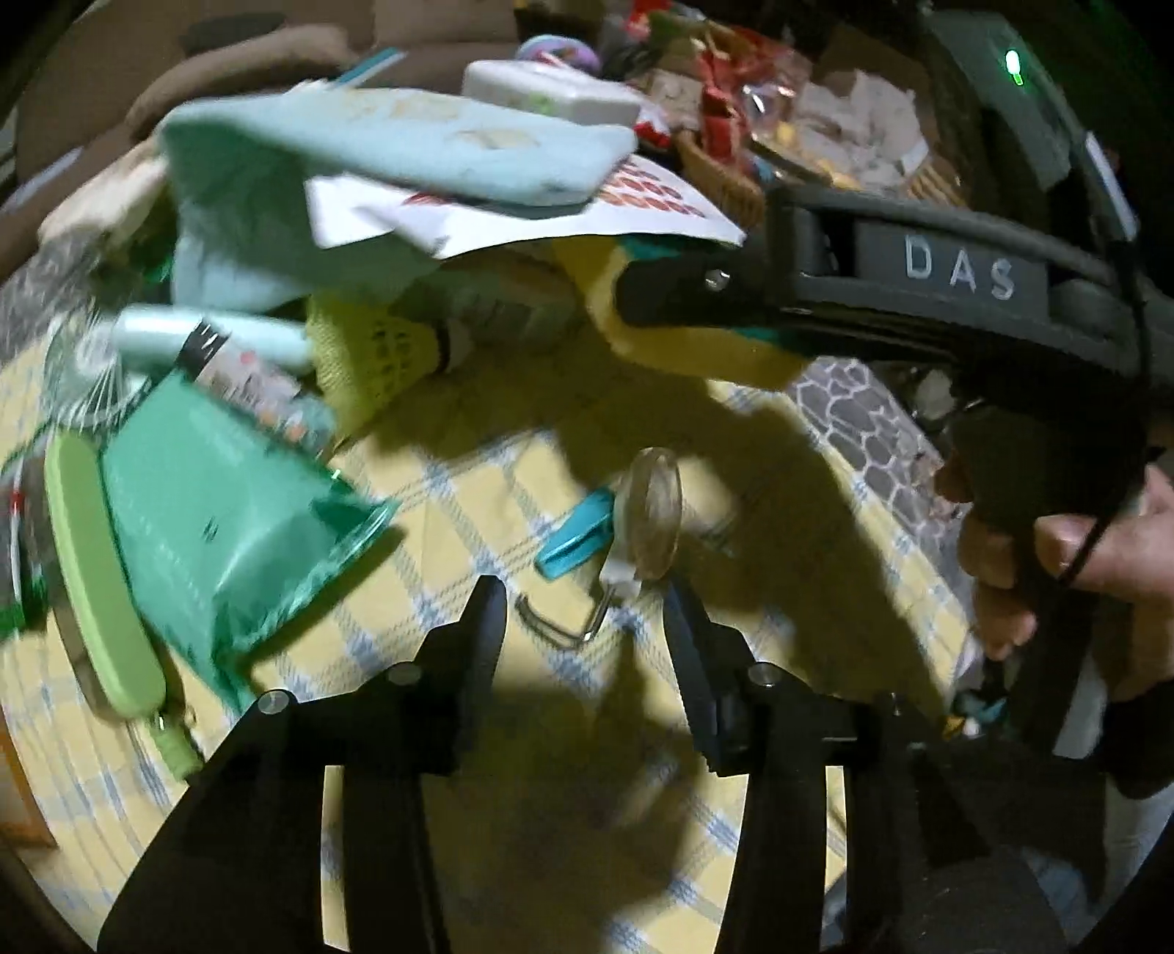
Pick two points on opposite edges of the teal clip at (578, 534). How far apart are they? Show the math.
True span ≈ 1.8 cm
Edge pixels: (564, 520), (596, 553)
Span in the image = √((596 − 564)² + (553 − 520)²) = 46 px
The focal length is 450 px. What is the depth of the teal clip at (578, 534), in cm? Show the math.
Depth = focal length × true span / span in the image = 450 × 1.8 / 46 = 17.6 cm
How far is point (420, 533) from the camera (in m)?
0.164
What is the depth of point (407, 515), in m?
0.167
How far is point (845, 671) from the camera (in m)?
0.178
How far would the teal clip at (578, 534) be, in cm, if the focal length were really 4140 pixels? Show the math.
Depth = focal length × true span / span in the image = 4140 × 1.8 / 46 = 162.0 cm
